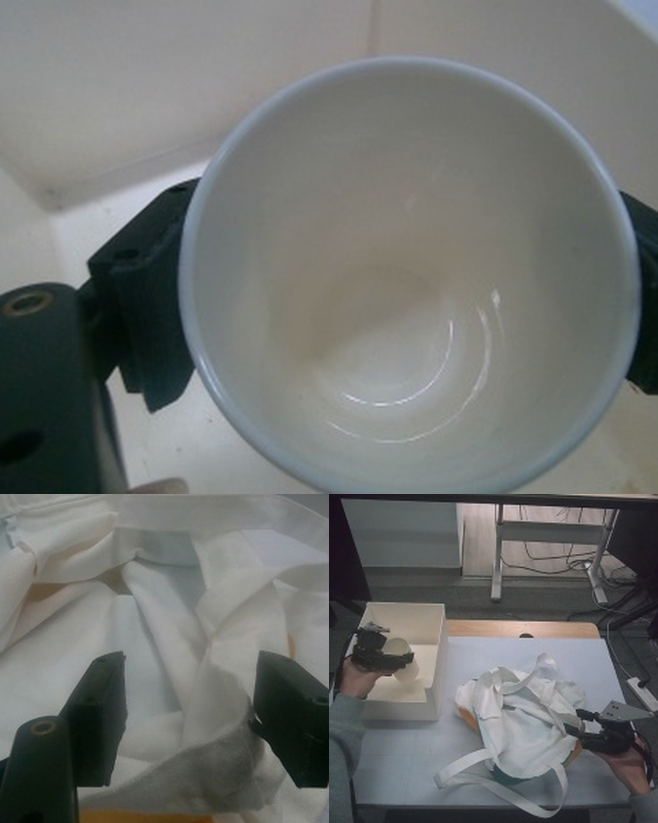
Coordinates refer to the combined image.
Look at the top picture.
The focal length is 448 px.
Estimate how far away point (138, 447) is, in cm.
19.3
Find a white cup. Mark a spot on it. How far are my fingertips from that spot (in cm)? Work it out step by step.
Where the fingertips would meet: pixel (379, 227), depth ≈ 10.8 cm
White cup: pixel (407, 256), depth ≈ 13.1 cm
Forward = object depth − fingertip depth = 13.1 − 10.8 = 2.3 cm
Right of the fingertips ≈ 0.9 cm
Down from the fingertips ≈ 0.7 cm
Straight-line distance = √(forward² + right² + down²) = √(2.3² + 0.9² + 0.7²) = 2.6 cm
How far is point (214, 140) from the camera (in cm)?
27.1
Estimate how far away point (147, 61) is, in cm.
21.8
